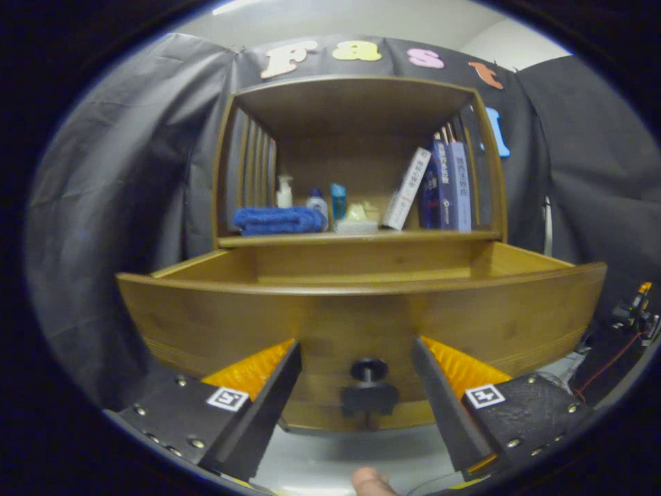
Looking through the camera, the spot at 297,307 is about 0.148 m away.
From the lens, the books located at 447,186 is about 0.490 m away.
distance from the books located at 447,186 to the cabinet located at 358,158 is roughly 0.338 m
